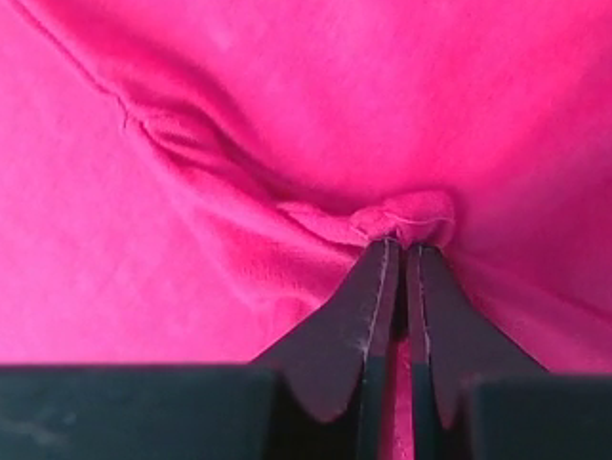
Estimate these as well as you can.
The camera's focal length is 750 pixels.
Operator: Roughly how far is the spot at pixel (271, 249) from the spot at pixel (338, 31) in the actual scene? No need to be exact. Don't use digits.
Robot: five centimetres
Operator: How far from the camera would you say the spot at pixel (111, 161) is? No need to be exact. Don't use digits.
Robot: nineteen centimetres
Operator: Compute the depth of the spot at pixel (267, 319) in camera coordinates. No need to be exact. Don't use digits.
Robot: eighteen centimetres
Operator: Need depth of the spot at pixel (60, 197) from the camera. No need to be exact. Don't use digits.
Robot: twenty centimetres
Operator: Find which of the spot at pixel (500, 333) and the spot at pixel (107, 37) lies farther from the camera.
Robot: the spot at pixel (107, 37)
